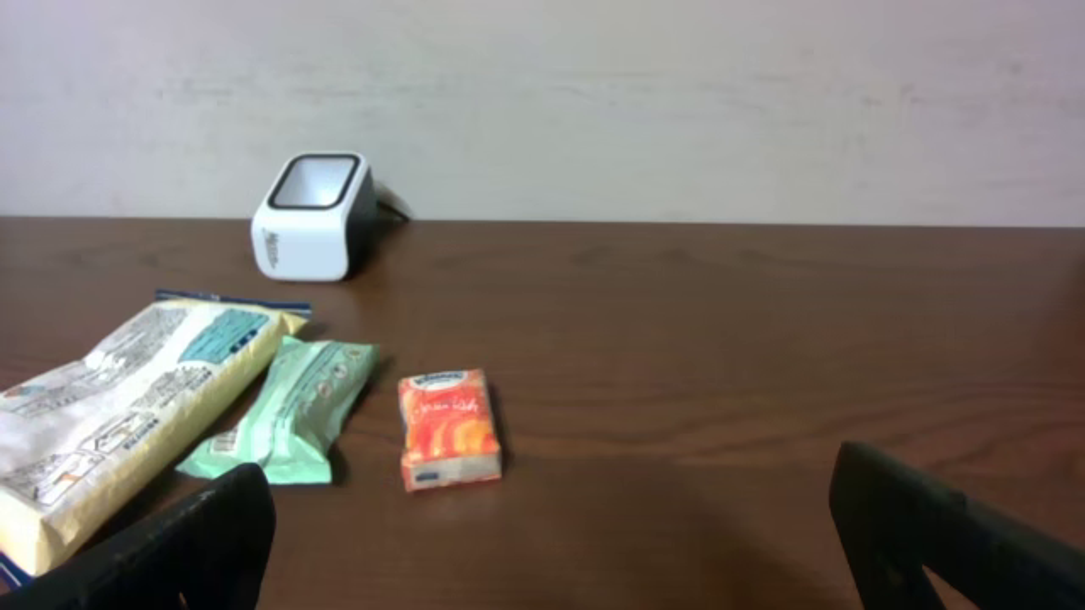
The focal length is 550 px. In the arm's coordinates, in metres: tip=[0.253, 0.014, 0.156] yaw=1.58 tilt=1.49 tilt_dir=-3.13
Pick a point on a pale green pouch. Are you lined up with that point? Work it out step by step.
Pale green pouch: pixel (289, 429)
Spot straight below the gripper: below the picture
Offset right in the picture ≈ -0.136 m
Offset up in the picture ≈ 0.156 m
Picture right, in the arm's axes = (cos(yaw), sin(yaw)) = (cos(1.58), sin(1.58)) = (-0.009, 1.000)
Picture up, in the arm's axes = (-sin(yaw), cos(yaw)) = (-1.000, -0.009)
Move = offset right × picture right + offset up × picture up = -0.136 × (-0.009, 1.000) + 0.156 × (-1.000, -0.009) = (-0.155, -0.137) m
Target = tip + move = (0.253, 0.014) + (-0.155, -0.137) = (0.098, -0.123) m
Length of the move = √((-0.155)² + (-0.137)²) = 0.207 m
Lined up (within 0.02 m)? 0.207 ≥ 0.02, so no
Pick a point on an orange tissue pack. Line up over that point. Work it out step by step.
Orange tissue pack: pixel (450, 448)
Spot straight below the gripper: below the picture
Offset right in the picture ≈ -0.049 m
Offset up in the picture ≈ 0.148 m
Picture right, in the arm's axes = (cos(yaw), sin(yaw)) = (cos(1.58), sin(1.58)) = (-0.009, 1.000)
Picture up, in the arm's axes = (-sin(yaw), cos(yaw)) = (-1.000, -0.009)
Move = offset right × picture right + offset up × picture up = -0.049 × (-0.009, 1.000) + 0.148 × (-1.000, -0.009) = (-0.148, -0.050) m
Target = tip + move = (0.253, 0.014) + (-0.148, -0.050) = (0.105, -0.036) m
Length of the move = √((-0.148)² + (-0.050)²) = 0.156 m
Lined up to begin with (within 0.02 m)? 0.156 ≥ 0.02, so no
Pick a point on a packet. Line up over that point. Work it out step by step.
Packet: pixel (104, 417)
Spot straight below the gripper: below the picture
Offset right in the picture ≈ -0.241 m
Offset up in the picture ≈ 0.163 m
Picture right, in the arm's axes = (cos(yaw), sin(yaw)) = (cos(1.58), sin(1.58)) = (-0.009, 1.000)
Picture up, in the arm's axes = (-sin(yaw), cos(yaw)) = (-1.000, -0.009)
Move = offset right × picture right + offset up × picture up = -0.241 × (-0.009, 1.000) + 0.163 × (-1.000, -0.009) = (-0.161, -0.242) m
Target = tip + move = (0.253, 0.014) + (-0.161, -0.242) = (0.092, -0.228) m
Length of the move = √((-0.161)² + (-0.242)²) = 0.291 m
Lined up to begin with (within 0.02 m)? 0.291 ≥ 0.02, so no
